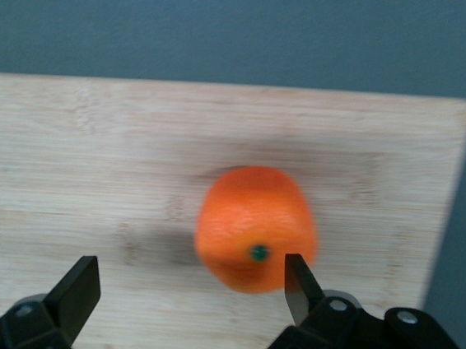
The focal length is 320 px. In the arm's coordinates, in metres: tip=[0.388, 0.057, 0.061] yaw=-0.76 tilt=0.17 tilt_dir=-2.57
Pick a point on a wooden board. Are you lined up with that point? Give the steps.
Wooden board: at (76, 167)
Where the gripper would land: (201, 226)
Error right in the picture ~ -0.080 m
Error up in the picture ~ 0.044 m
Picture right, in the arm's axes = (cos(yaw), sin(yaw)) = (cos(-0.76), sin(-0.76)) = (0.725, -0.689)
Picture up, in the arm's axes = (-sin(yaw), cos(yaw)) = (0.689, 0.725)
Move = error right * picture right + error up * picture up = -0.080 * (0.725, -0.689) + 0.044 * (0.689, 0.725) = (-0.028, 0.087) m
New position = tip + move = (0.388, 0.057) + (-0.028, 0.087) = (0.360, 0.144) m
Length of the move = sqrt((-0.028)**2 + 0.087**2) = 0.091 m
Lined up (within 0.02 m)? 0.091 >= 0.02, so no
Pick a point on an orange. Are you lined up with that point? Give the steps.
Orange: at (255, 219)
Where the gripper would land: (201, 226)
Error right in the picture ~ 0.032 m
Error up in the picture ~ 0.029 m
Picture right, in the arm's axes = (cos(yaw), sin(yaw)) = (cos(-0.76), sin(-0.76)) = (0.725, -0.689)
Picture up, in the arm's axes = (-sin(yaw), cos(yaw)) = (0.689, 0.725)
Move = error right * picture right + error up * picture up = 0.032 * (0.725, -0.689) + 0.029 * (0.689, 0.725) = (0.043, -0.001) m
New position = tip + move = (0.388, 0.057) + (0.043, -0.001) = (0.431, 0.056) m
Length of the move = sqrt(0.043**2 + (-0.001)**2) = 0.043 m
Lined up (within 0.02 m)? 0.043 >= 0.02, so no
